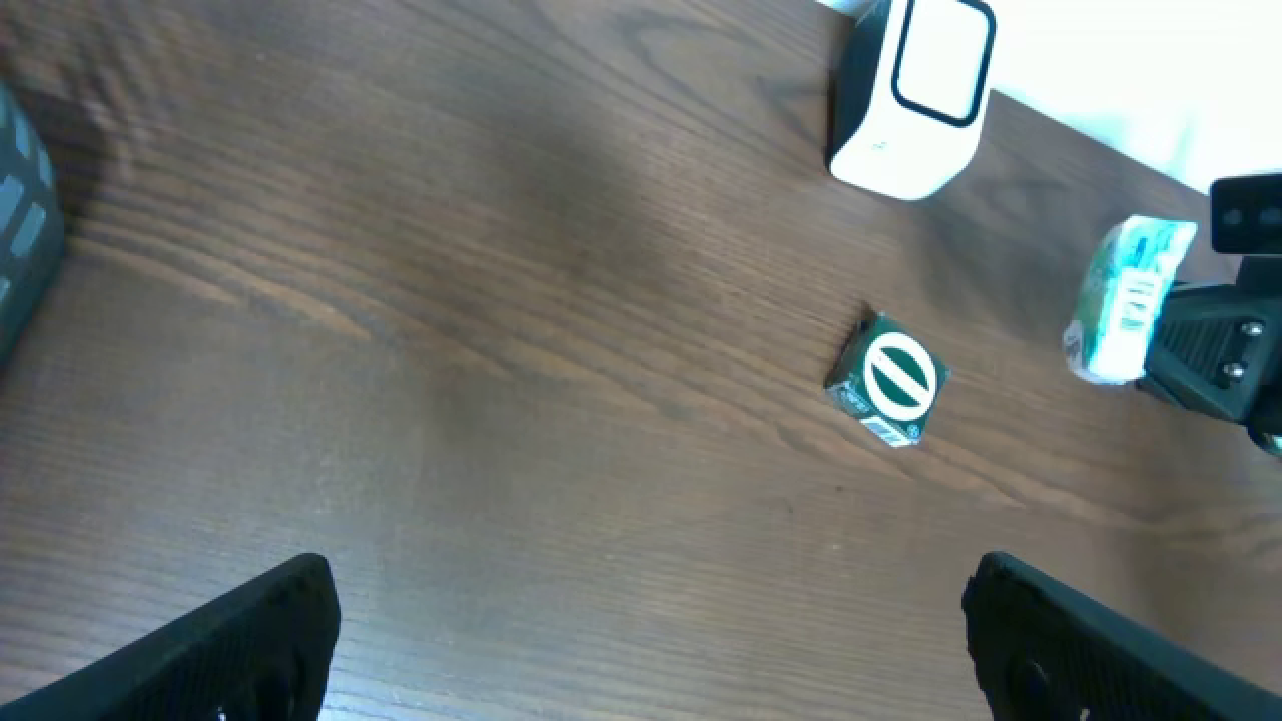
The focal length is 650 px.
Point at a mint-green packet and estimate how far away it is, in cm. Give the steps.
Position in the image: (1142, 251)
Opposite edges: (1093, 382), (1154, 219)
Size in pixels = √((1154 - 1093)² + (382 - 219)²) = 174 px
True size ≈ 7.7 cm
Depth = focal length · true size / size in pixels = 650 · 7.7 / 174 = 28.8 cm
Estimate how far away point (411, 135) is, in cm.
36.6
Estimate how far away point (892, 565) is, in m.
0.411
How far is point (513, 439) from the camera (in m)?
0.347
